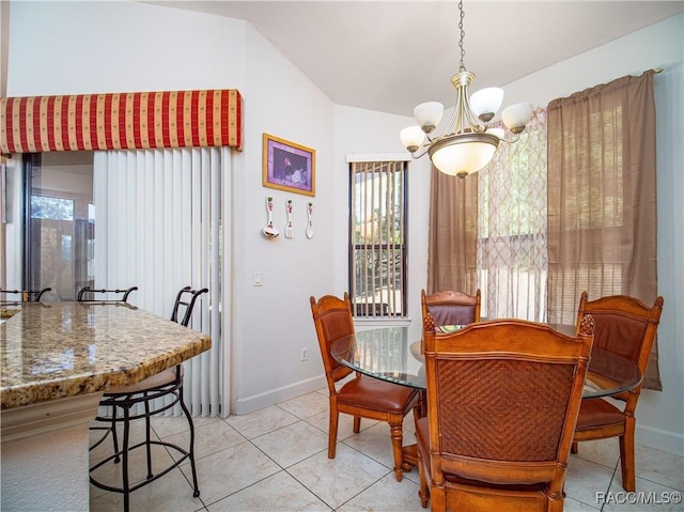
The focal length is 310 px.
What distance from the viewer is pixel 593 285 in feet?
7.10

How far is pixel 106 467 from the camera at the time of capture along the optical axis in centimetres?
176

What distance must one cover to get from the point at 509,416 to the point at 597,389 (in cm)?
55

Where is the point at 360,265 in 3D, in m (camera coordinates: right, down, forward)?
(0.20, 0.10, 3.32)

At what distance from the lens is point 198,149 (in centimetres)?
242

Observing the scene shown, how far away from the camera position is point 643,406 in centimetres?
204

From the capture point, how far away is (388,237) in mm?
3330

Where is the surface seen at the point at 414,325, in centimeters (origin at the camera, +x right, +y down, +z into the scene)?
(77, 74, 325)

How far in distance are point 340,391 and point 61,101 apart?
292 centimetres

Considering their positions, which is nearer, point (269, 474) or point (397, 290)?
point (269, 474)

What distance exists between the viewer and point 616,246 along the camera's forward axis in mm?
2080

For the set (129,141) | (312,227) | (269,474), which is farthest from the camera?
(312,227)

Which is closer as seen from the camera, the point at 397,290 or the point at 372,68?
the point at 372,68

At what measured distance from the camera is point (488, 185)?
111 inches

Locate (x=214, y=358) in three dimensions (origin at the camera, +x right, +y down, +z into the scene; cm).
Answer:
(-99, 80, 238)

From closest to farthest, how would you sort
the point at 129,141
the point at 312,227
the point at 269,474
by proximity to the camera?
the point at 269,474
the point at 129,141
the point at 312,227

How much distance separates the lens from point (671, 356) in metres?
1.95

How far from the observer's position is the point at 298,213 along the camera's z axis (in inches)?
111

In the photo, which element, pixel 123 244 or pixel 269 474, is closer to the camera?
pixel 269 474

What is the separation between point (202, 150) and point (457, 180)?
2.28 meters

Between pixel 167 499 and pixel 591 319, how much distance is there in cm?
201

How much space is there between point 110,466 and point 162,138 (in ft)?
7.10

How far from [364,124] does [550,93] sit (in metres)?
1.67
